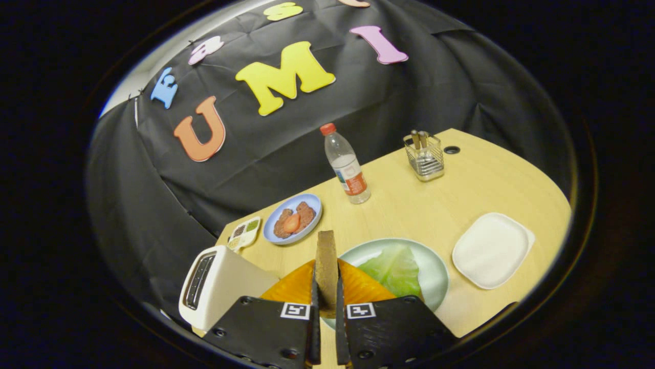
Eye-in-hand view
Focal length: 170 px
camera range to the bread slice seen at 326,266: 0.116m
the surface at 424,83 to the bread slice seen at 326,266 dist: 0.869m
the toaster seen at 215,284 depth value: 0.138m
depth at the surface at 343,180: 0.393m
